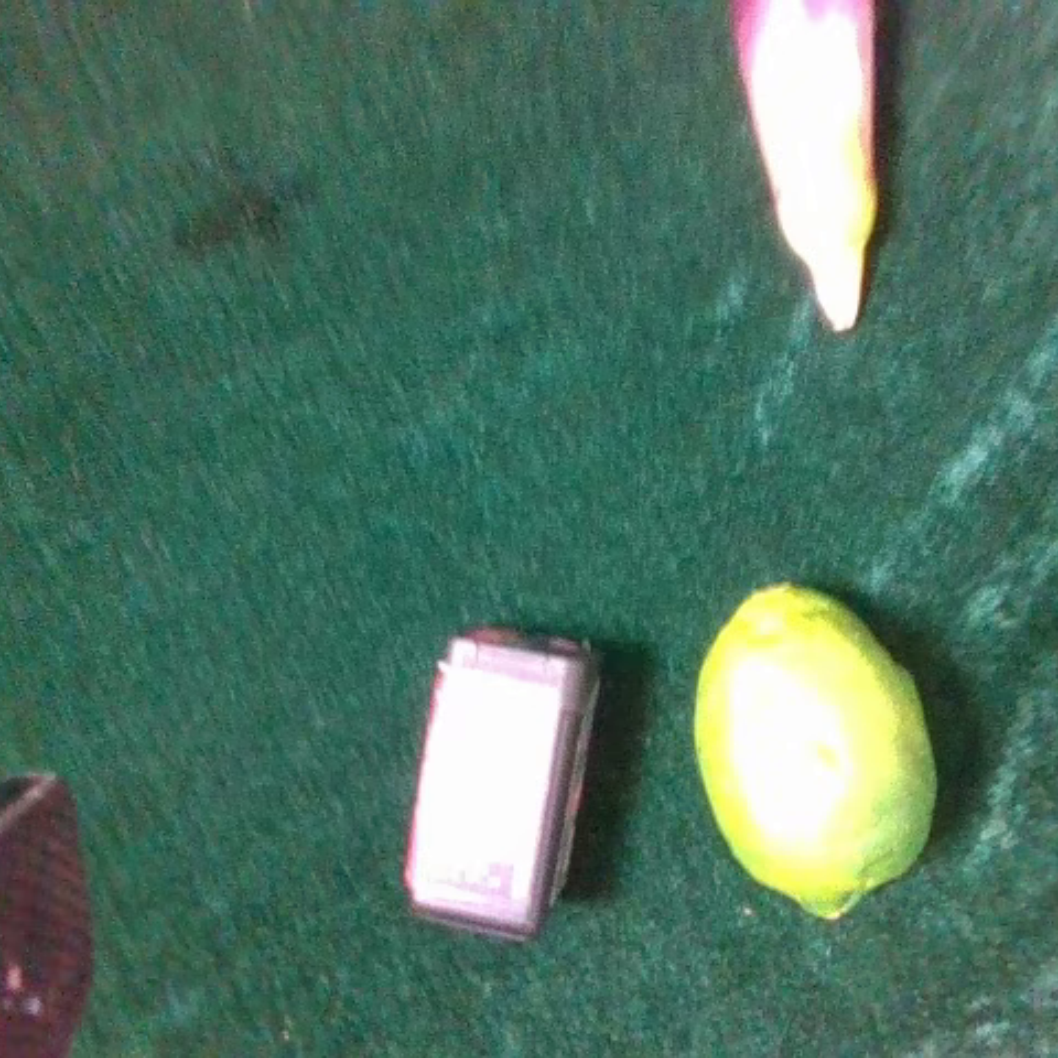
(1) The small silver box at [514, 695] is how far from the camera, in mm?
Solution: 358
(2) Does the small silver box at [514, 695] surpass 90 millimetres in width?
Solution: No
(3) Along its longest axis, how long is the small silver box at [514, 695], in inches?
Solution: 3.2
